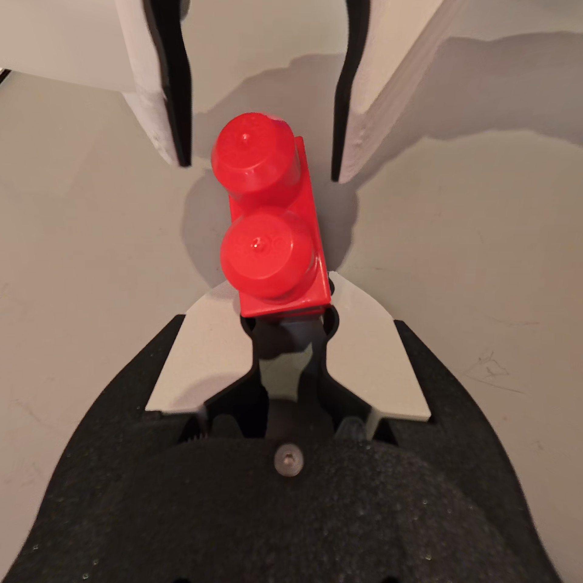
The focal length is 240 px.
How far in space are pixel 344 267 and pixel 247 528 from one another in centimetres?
12.8

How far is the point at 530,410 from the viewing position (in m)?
0.14

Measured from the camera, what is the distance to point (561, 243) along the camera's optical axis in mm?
155

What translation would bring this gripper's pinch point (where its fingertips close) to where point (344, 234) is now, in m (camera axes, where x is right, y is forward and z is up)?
(0.034, 0.010, 0.026)

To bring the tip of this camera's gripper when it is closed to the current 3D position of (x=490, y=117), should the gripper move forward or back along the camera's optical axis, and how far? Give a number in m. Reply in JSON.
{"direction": "forward", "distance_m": 0.028}

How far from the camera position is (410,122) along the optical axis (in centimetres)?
17.0

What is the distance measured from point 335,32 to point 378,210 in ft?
0.48

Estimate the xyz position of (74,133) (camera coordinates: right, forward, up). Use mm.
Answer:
(-144, 163, 105)

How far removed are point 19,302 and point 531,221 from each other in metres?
0.32

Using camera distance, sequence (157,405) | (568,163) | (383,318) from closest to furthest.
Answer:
(157,405)
(383,318)
(568,163)

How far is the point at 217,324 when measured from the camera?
0.290 ft

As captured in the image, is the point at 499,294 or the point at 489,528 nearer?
the point at 489,528

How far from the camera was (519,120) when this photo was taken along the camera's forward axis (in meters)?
0.17

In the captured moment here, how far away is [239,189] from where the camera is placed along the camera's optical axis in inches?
2.89

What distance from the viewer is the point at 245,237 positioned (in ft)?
0.22

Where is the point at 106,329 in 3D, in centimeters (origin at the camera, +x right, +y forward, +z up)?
(-10.6, 14.0, -2.2)

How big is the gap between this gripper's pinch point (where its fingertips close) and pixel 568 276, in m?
0.17

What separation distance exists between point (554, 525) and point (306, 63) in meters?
0.32

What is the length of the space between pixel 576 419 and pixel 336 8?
317 millimetres

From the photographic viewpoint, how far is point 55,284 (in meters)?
0.14

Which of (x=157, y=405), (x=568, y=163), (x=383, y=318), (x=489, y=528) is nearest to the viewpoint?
(x=489, y=528)

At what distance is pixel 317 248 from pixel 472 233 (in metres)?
0.13

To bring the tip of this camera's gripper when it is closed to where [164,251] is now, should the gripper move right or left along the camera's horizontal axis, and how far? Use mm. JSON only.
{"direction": "left", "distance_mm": 77}

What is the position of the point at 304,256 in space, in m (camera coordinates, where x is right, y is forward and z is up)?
(0.003, 0.066, 0.009)

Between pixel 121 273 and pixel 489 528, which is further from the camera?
pixel 121 273

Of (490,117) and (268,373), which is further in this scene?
(490,117)

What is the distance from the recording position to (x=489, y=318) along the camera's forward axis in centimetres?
14.6
